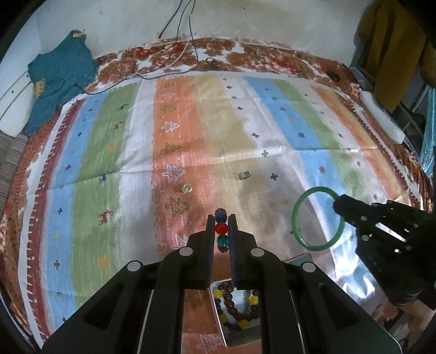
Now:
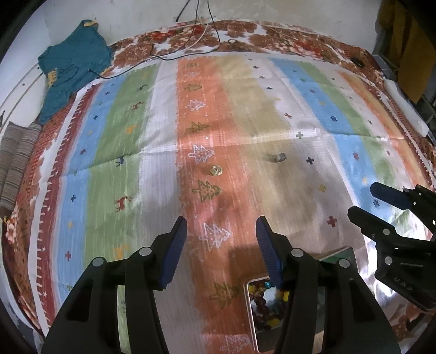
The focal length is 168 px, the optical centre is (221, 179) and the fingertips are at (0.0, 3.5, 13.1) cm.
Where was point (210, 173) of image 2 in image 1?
[181, 191]
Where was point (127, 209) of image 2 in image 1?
[109, 222]
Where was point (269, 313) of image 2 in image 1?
[238, 315]
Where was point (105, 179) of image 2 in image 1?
[88, 194]
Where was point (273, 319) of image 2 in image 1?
[243, 320]
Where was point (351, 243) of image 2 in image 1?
[315, 251]
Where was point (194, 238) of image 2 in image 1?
[166, 247]
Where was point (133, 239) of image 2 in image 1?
[116, 250]
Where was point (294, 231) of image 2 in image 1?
[257, 241]
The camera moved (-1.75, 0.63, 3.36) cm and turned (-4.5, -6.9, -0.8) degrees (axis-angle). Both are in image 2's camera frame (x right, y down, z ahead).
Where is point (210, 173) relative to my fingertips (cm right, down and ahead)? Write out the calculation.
Same point in image 1: (181, 191)
Lens distortion: small
Corrected for the turn = (181, 191) rotated by (4.5, 6.9, 0.8) degrees = (202, 177)
Disparity in x = 202 - 210 = -8 px, too small to triangulate
Depth ≈ 26.0 cm
Right of the camera = (x - centre x) · depth / focal length = (210 - 221) · 26.0 / 168 = -1.7 cm
Down from the camera = (y - centre y) · depth / focal length = (173 - 179) · 26.0 / 168 = -0.9 cm
From the fingertips = (right, down, depth) - fingertips = (-1.7, -0.9, 26.0) - (0.0, 3.5, 13.1) = (-1.7, -4.4, 12.9) cm
Between the fingers? no
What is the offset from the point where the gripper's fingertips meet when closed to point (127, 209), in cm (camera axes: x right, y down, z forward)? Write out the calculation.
Same point in image 1: (109, 222)
Lens distortion: too large to triangulate
Depth ≈ 22.7 cm
Right of the camera ≈ -14.4 cm
Down from the camera ≈ 4.6 cm
From the fingertips = (right, down, depth) - fingertips = (-14.4, 4.6, 22.7) - (0.0, 3.5, 13.1) = (-14.4, 1.1, 9.6) cm
Between the fingers? no
